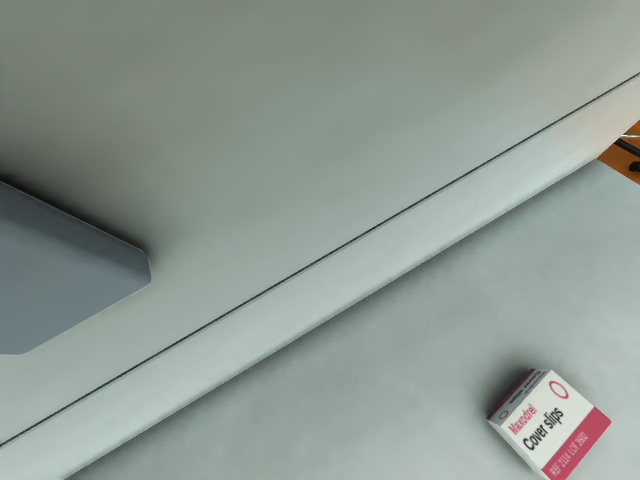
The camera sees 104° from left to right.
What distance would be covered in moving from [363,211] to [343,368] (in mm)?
308

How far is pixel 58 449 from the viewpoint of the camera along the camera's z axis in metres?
0.280

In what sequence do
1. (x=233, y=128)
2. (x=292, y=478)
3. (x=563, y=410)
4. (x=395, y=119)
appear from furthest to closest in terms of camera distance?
(x=292, y=478) > (x=563, y=410) > (x=395, y=119) > (x=233, y=128)

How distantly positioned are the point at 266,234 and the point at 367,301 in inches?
12.84

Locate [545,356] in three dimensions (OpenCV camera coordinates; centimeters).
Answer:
(32.7, 16.9, 36.1)

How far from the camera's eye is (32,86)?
0.202 ft

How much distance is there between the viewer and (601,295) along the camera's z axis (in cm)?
38.2

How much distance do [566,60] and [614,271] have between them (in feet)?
1.344

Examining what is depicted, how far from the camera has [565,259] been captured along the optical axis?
1.353 feet

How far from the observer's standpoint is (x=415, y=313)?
41.7cm

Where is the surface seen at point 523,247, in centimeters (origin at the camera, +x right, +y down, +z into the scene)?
(35.3, 1.3, 43.2)

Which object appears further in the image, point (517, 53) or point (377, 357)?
point (377, 357)

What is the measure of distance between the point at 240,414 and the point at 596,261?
2.047 feet

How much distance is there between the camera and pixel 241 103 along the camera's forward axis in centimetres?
8.8

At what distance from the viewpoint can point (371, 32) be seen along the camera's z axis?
0.091 meters

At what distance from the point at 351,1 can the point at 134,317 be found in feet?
0.636

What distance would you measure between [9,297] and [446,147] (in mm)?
233

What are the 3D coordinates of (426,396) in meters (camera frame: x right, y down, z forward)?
(0.156, 0.230, 0.366)

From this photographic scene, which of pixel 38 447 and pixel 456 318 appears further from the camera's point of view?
pixel 456 318

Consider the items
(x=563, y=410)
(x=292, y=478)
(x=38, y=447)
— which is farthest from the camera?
(x=292, y=478)

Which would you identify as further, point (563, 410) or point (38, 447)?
point (563, 410)

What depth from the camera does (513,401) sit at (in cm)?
32.4

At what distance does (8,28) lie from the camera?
0.053m
